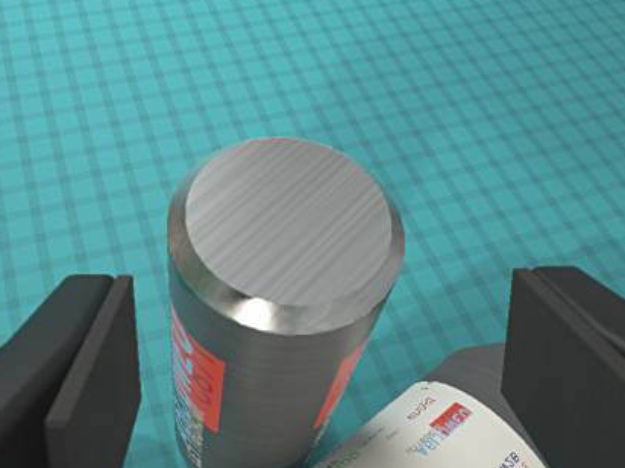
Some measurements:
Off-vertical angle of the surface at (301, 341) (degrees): 0
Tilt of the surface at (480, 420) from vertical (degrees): 73
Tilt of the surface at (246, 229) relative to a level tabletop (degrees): 0
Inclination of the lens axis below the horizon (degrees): 54
